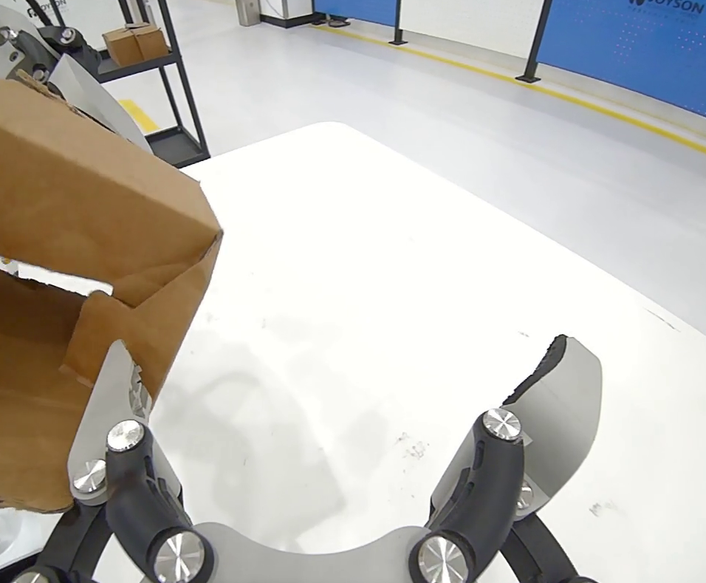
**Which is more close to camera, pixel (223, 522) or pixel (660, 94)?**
pixel (223, 522)

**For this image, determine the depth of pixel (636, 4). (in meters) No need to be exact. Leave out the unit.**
2.0

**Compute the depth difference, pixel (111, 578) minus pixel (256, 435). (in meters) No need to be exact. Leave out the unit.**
-0.1

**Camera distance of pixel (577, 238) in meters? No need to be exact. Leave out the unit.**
1.4

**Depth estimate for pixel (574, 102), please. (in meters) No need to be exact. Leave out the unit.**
2.3

